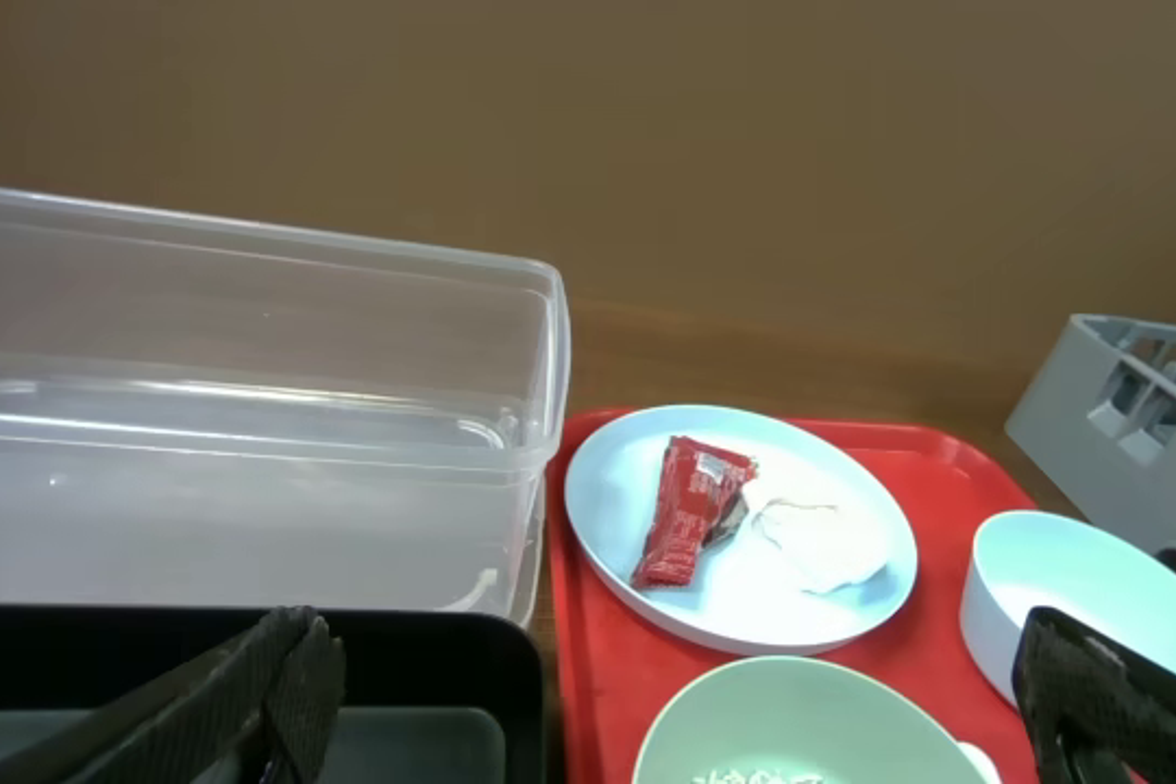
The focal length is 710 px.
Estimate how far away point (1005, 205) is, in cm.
60.8
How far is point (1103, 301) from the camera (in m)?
0.67
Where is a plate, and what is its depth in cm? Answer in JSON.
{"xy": [743, 610], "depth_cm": 32.8}
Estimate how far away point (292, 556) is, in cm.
26.2
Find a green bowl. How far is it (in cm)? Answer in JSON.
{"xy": [787, 715], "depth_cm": 26.5}
